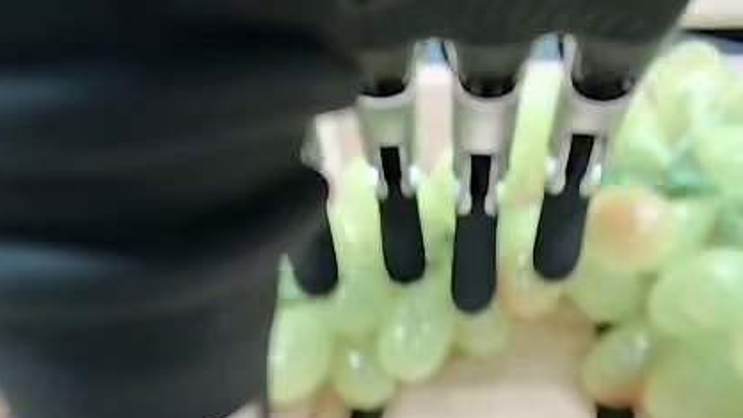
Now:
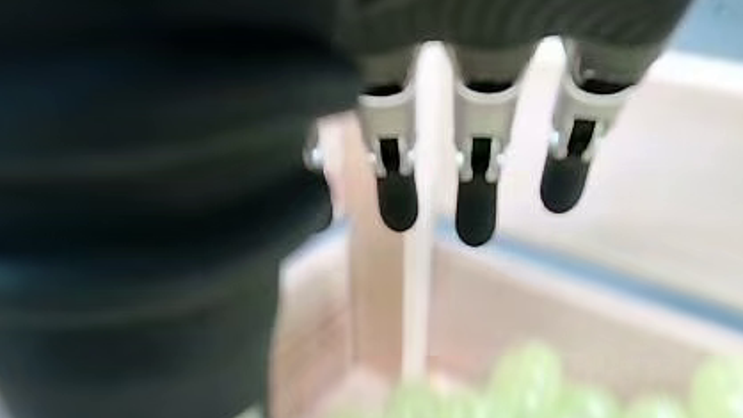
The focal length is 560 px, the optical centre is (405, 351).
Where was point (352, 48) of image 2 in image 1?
on the gripper
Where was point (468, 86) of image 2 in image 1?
on the gripper
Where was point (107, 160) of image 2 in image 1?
on the gripper
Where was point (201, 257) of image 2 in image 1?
on the gripper
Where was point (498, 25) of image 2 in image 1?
on the gripper
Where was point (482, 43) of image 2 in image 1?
on the gripper
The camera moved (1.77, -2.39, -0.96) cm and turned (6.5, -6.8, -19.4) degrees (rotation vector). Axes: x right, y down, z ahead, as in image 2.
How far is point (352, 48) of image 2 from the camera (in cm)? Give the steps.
In image 1: it moves with the camera, so can't triangulate
Estimated depth ≈ 5.8 cm
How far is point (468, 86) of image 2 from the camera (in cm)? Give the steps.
In image 1: it moves with the camera, so can't triangulate
Estimated depth ≈ 13.1 cm
